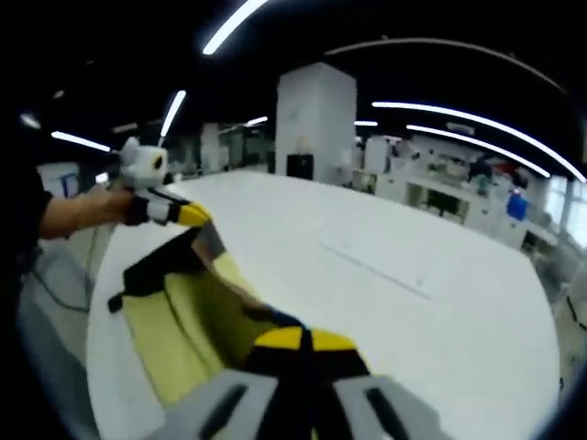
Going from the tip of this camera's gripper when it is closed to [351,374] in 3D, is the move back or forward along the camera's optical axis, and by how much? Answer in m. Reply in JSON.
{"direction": "back", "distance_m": 0.066}

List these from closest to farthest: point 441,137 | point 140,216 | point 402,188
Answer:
point 140,216
point 402,188
point 441,137

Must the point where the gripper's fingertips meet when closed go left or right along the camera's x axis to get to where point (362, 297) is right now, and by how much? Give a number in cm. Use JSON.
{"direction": "right", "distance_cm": 9.4}

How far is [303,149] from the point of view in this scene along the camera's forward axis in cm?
275.1

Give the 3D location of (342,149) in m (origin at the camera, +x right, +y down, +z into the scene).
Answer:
(0.582, -1.251, 2.465)

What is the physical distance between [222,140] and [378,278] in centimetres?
611.0

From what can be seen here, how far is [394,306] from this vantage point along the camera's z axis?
11.16 inches

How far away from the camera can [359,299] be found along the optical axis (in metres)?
0.305

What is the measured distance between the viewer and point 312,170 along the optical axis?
2.725m

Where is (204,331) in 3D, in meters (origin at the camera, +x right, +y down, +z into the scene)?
(-0.128, 0.122, 0.212)

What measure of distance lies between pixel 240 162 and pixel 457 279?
615.8 cm

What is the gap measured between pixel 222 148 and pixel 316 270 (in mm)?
5992

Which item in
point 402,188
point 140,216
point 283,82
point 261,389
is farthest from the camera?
point 283,82

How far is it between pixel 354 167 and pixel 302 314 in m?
2.570

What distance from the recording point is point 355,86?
2605 millimetres

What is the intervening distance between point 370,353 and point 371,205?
0.717 metres

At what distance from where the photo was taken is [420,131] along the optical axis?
4.782m

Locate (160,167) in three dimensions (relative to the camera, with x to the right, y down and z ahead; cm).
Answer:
(-22.4, -11.5, 23.4)

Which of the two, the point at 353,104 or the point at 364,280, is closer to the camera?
the point at 364,280

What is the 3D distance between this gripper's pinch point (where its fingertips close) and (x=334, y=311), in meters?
0.168

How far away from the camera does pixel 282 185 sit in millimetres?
1144

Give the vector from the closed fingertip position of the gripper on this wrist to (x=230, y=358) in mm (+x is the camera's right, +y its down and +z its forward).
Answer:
(-94, 85, 56)

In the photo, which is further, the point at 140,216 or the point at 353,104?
the point at 353,104

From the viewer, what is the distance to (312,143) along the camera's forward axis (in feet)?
8.554

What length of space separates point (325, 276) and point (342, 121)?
3200mm

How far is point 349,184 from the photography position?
3050mm

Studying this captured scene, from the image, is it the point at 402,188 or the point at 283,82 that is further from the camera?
the point at 283,82
